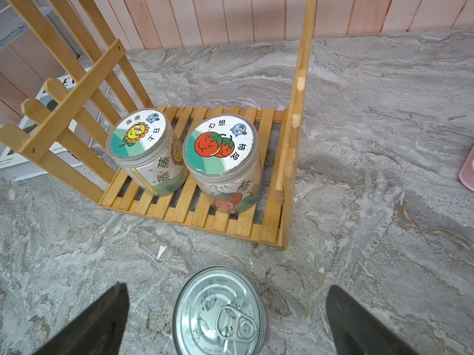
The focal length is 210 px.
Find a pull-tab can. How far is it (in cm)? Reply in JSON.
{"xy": [220, 323], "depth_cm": 17.1}
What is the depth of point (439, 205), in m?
0.251
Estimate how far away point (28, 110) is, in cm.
23.8
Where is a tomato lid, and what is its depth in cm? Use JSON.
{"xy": [218, 147], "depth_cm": 22.7}
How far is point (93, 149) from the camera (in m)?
0.440
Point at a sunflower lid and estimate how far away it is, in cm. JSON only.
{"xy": [138, 131], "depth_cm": 26.9}
